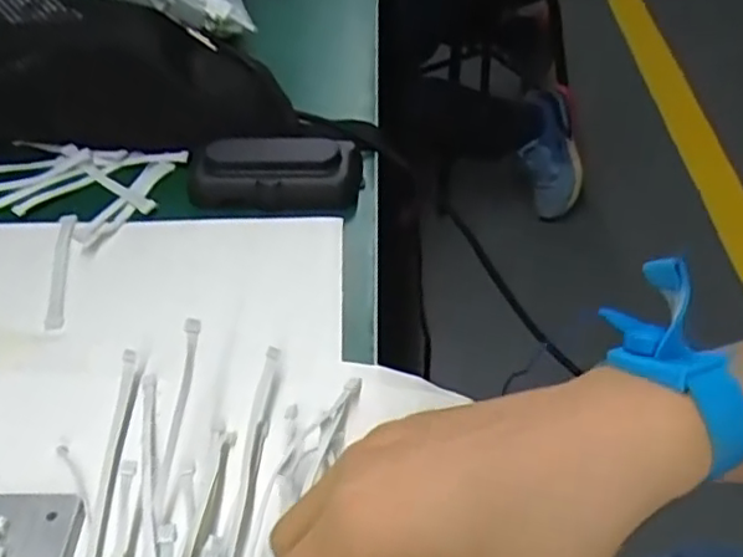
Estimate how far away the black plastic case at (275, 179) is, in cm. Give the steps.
Endpoints: (188, 175), (362, 174)
Real size ≈ 10.9 cm
Apparent size = sqrt((362 - 188)^2 + (175 - 174)^2) = 174 px
Focal length ≈ 720 px
Depth = focal length * real size / apparent size = 720 * 10.9 / 174 = 45.1 cm
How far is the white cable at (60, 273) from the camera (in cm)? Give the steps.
Endpoints: (67, 215), (52, 331)
Real size ≈ 6.7 cm
Apparent size = sqrt((67 - 52)^2 + (331 - 215)^2) = 117 px
Depth = focal length * real size / apparent size = 720 * 6.7 / 117 = 41.2 cm
